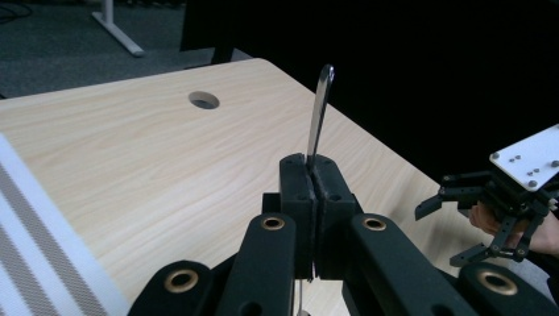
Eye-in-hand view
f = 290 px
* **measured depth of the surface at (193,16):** 149 cm.
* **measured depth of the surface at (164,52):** 185 cm.
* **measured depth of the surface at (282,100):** 55 cm.
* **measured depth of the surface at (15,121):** 31 cm.
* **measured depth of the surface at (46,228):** 24 cm.
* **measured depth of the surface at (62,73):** 137 cm.
